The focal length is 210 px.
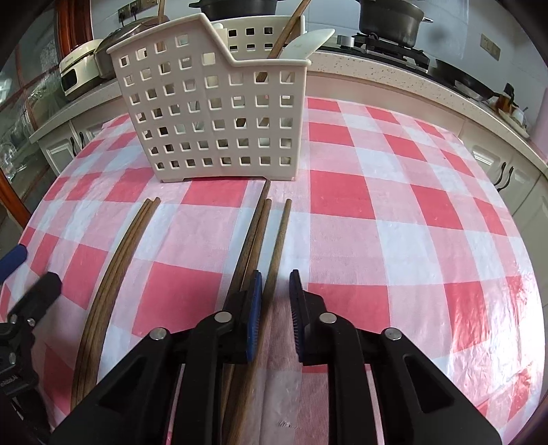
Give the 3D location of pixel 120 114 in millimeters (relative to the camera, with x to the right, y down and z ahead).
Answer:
(-402, -289, 377)

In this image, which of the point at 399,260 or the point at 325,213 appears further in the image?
the point at 325,213

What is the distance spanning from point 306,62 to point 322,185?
0.361 feet

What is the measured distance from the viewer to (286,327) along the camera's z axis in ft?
0.372

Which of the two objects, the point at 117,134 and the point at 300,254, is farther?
the point at 117,134

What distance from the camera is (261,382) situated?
0.093m

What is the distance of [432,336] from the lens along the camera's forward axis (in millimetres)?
101

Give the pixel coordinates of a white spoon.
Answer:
(308, 39)

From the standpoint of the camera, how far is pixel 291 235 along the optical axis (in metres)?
0.153

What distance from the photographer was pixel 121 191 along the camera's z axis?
0.190 m

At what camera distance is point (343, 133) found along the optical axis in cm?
25.2

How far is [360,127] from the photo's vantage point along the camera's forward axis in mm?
268

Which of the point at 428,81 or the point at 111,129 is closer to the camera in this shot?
the point at 428,81

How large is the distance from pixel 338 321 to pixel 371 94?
0.413 m

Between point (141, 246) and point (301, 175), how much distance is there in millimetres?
157

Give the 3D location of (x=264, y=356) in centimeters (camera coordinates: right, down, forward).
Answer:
(-0.6, 7.3, 10.2)

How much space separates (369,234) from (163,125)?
187 millimetres

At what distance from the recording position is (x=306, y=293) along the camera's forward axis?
96 mm
